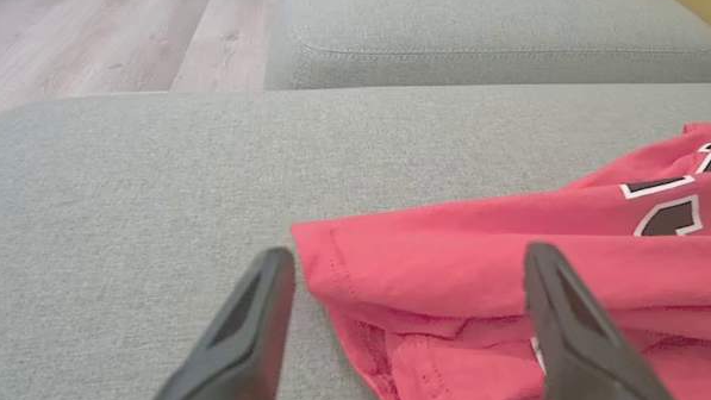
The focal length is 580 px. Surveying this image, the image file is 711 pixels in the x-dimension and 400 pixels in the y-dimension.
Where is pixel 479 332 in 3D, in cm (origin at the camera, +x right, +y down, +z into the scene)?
(4.8, 5.1, 21.9)

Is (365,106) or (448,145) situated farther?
(365,106)

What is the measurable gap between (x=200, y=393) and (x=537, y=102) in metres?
0.40

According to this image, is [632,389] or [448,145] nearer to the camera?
[632,389]

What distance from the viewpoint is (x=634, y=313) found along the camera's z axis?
0.20 m

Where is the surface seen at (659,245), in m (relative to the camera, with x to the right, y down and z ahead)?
(0.114, 0.017, 0.208)

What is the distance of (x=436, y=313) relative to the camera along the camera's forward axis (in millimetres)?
215

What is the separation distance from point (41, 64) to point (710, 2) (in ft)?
4.61

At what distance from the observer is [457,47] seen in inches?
25.14

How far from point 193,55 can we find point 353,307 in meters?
1.39

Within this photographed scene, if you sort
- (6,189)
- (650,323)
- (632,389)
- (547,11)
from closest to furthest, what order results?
(632,389), (650,323), (6,189), (547,11)

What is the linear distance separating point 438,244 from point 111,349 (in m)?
0.14

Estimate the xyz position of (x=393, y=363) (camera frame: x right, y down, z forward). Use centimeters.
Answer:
(1.5, 6.1, 21.5)

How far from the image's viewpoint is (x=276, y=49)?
0.70m

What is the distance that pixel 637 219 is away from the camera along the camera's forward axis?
0.23 m

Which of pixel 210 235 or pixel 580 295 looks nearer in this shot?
pixel 580 295

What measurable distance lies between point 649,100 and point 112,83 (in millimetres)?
1205

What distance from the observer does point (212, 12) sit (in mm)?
1754

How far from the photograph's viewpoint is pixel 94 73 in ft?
4.58

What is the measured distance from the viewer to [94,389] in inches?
8.98

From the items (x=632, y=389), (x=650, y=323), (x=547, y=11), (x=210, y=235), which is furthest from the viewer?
(x=547, y=11)

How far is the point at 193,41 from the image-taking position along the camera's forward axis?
1574 millimetres

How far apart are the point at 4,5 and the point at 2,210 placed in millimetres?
1792
